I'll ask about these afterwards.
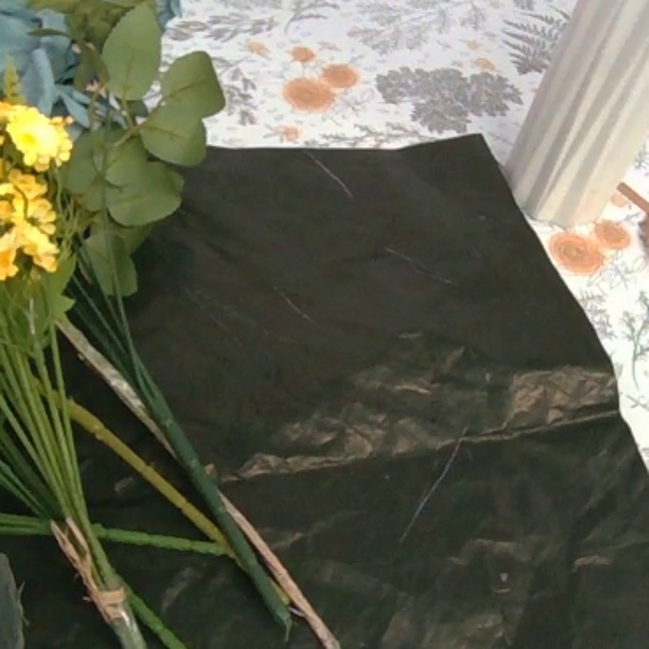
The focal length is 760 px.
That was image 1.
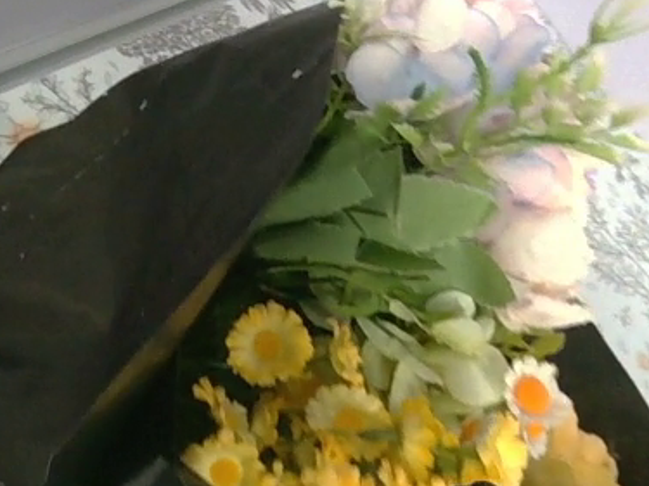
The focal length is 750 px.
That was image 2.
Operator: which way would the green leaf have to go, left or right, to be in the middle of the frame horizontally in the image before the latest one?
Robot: right
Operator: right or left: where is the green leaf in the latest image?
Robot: right
